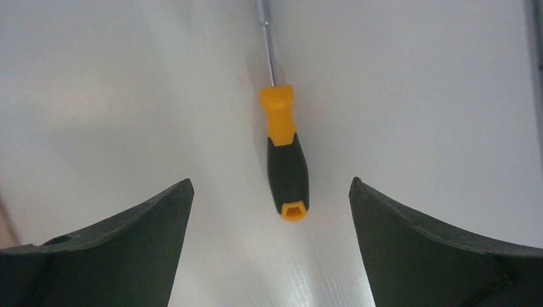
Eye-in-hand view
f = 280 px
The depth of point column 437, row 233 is 7.9 cm.
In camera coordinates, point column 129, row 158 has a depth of 23.7 cm.
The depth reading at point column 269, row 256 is 26.8 cm.
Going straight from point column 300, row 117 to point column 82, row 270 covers 18.2 cm.
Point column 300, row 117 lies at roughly 22.3 cm from the camera.
